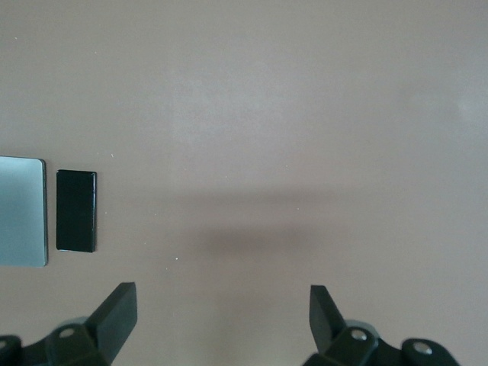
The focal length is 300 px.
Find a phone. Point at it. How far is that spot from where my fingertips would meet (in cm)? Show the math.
Where the fingertips would meet: at (226, 291), depth: about 16.4 cm
Phone: at (75, 184), depth: about 55.6 cm
Forward = object depth - fingertip depth = 55.6 - 16.4 = 39.2 cm
Right of the fingertips: about -31.3 cm
Down from the fingertips: about -5.8 cm
Straight-line distance = sqrt(forward^2 + right^2 + down^2) = sqrt(39.2^2 + (-31.3)^2 + (-5.8)^2) = 50.5 cm
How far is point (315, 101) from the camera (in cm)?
55.1
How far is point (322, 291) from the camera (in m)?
0.135
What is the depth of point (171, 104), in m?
0.546
